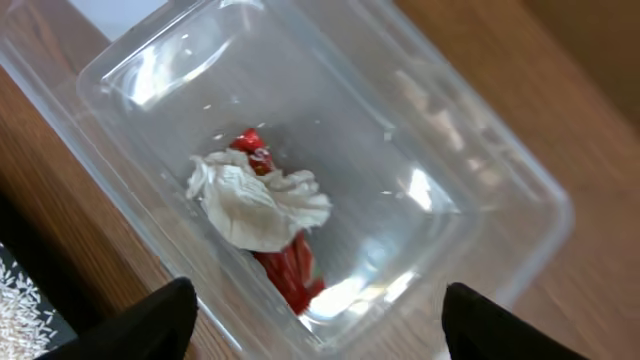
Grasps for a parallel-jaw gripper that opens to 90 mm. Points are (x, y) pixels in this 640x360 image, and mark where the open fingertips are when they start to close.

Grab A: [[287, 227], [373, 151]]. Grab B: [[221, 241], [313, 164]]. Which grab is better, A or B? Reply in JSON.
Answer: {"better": "B", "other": "finger_hits_object"}

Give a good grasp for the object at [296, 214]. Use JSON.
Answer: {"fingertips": [[232, 254], [321, 172]]}

